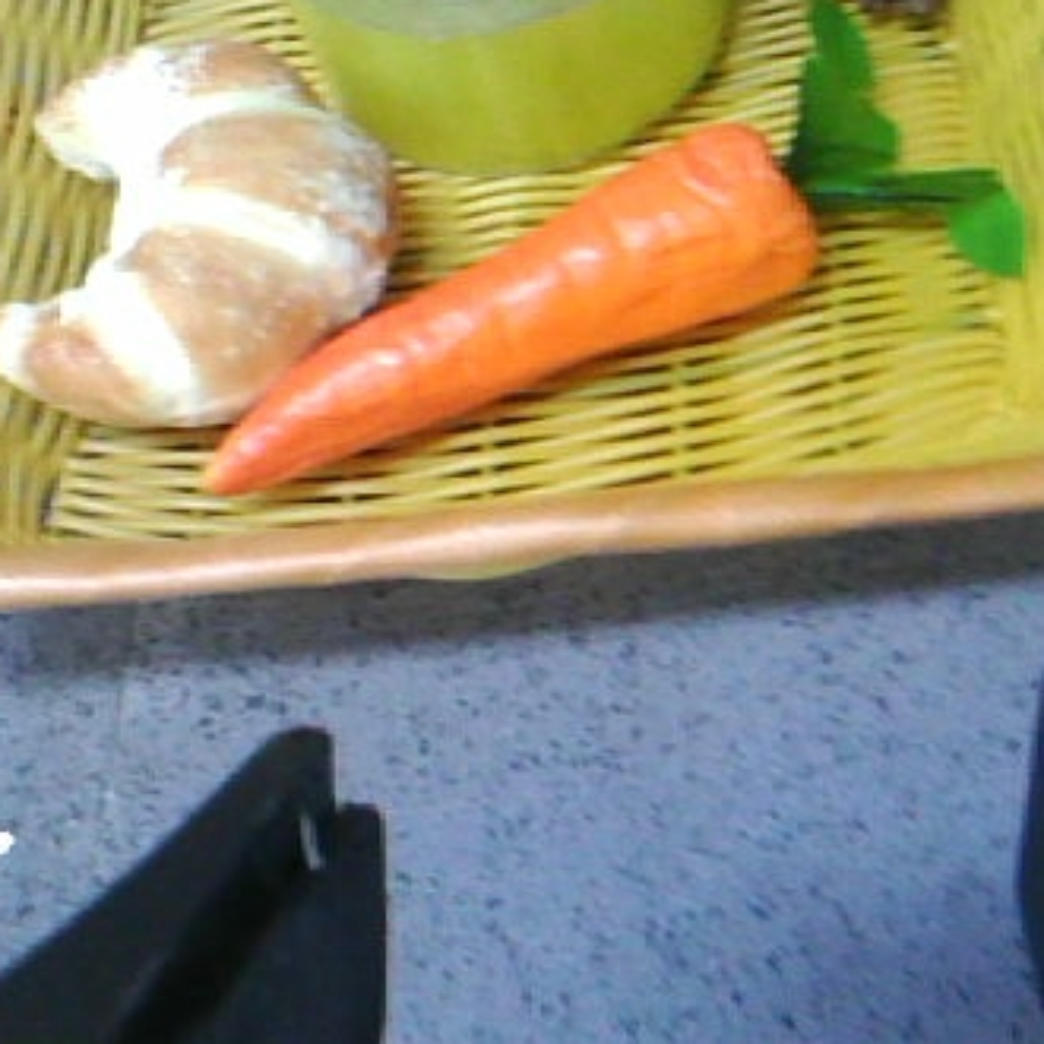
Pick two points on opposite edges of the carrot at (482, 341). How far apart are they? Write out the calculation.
Physical size ≈ 14.0 cm
Endpoints: (204, 480), (793, 186)
Size in pixels = √((793 - 204)² + (480 - 186)²) = 658 px
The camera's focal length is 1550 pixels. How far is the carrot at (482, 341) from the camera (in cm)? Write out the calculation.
Distance = focal length × physical size / size in pixels = 1550 × 14.0 / 658 = 33.0 cm
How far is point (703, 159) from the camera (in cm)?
33.9
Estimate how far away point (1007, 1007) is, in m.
0.296
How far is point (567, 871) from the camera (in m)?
0.313
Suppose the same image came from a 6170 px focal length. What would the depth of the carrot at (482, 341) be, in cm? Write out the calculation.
Distance = focal length × physical size / size in pixels = 6170 × 14.0 / 658 = 131.3 cm
